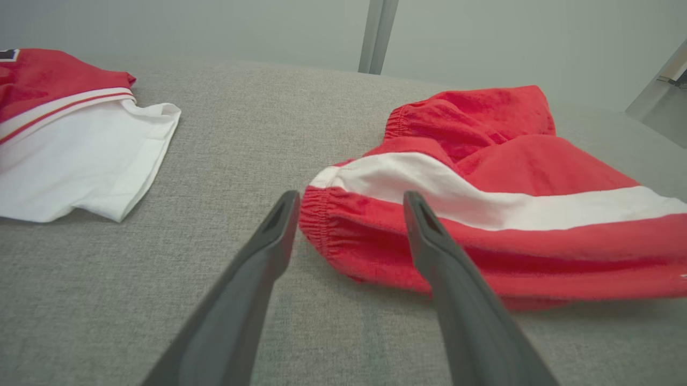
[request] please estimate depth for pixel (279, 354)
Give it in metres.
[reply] Estimated at 0.128 metres.
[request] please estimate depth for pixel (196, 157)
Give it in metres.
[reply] Estimated at 0.203 metres.
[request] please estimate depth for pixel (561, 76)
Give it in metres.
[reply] Estimated at 0.792 metres.
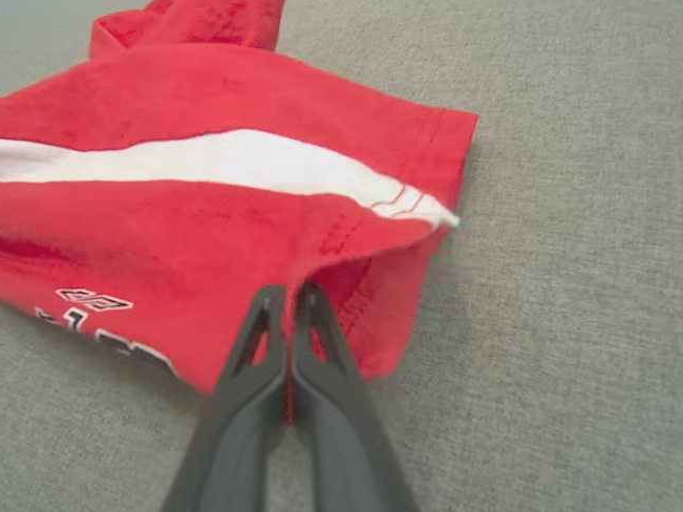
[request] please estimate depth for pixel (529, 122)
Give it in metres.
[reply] Estimated at 0.217 metres.
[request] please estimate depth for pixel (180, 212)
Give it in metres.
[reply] Estimated at 0.159 metres.
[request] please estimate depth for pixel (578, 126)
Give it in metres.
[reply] Estimated at 0.210 metres.
